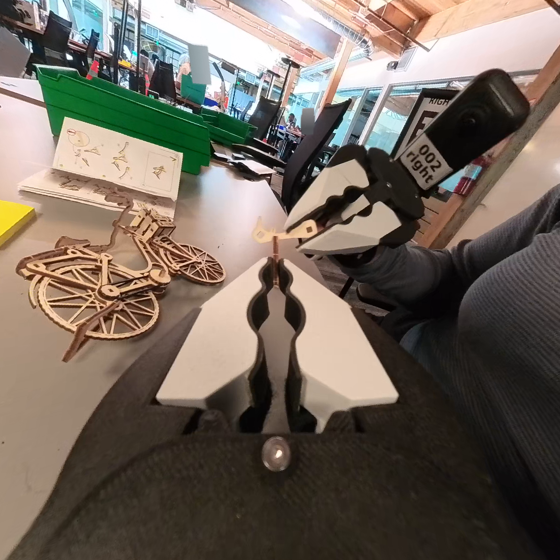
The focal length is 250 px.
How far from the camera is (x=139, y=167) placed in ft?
1.316

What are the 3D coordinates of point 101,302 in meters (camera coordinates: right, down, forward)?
(-0.113, 0.014, 0.158)

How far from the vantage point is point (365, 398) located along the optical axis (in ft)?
0.210

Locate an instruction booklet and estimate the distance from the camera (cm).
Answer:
[117,161], 38.9 cm

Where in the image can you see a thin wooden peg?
(276,254)

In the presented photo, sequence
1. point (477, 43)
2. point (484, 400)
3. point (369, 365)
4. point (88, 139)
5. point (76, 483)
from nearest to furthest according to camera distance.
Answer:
point (76, 483) → point (369, 365) → point (484, 400) → point (88, 139) → point (477, 43)

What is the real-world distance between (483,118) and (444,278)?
18.6 cm

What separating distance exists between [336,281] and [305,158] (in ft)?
3.421

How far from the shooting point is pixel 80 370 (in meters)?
0.151

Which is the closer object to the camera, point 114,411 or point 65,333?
point 114,411

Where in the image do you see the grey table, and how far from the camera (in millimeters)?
[31,405], 129 millimeters

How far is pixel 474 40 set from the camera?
391.3cm

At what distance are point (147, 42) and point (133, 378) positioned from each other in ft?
23.979

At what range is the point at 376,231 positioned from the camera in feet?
0.574

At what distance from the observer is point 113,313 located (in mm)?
159

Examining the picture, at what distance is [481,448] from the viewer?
0.690 feet

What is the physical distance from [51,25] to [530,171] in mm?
5487

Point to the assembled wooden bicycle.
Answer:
[111,277]

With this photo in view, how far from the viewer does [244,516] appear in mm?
41

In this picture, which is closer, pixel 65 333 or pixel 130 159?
pixel 65 333

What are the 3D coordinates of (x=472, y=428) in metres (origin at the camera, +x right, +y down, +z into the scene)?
(0.172, 0.133, 0.219)
